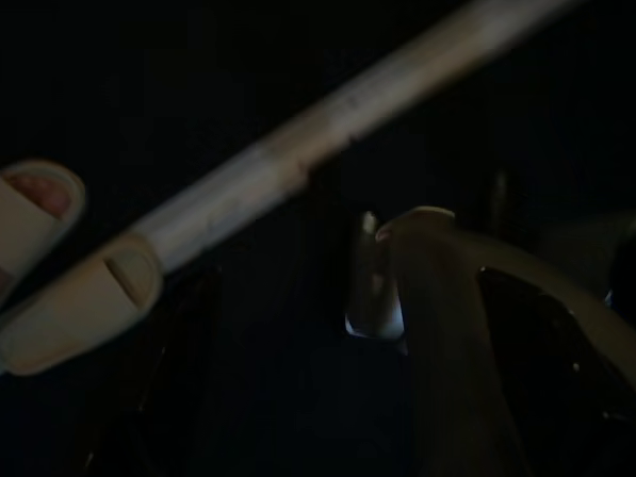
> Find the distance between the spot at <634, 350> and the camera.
116 millimetres.
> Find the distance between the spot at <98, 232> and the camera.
547 millimetres.
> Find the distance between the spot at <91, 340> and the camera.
522 millimetres.
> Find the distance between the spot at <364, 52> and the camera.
572 millimetres.
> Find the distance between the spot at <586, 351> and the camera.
75 millimetres.
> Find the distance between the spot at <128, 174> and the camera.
545 millimetres.
